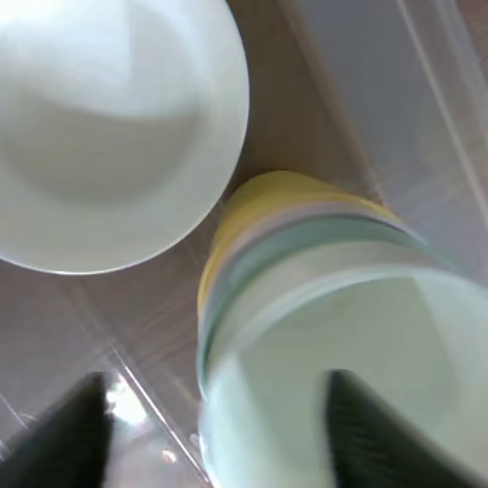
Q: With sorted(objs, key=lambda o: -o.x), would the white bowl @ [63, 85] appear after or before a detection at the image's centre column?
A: after
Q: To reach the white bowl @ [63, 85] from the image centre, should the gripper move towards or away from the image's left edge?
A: towards
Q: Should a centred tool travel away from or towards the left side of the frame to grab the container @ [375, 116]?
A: away from
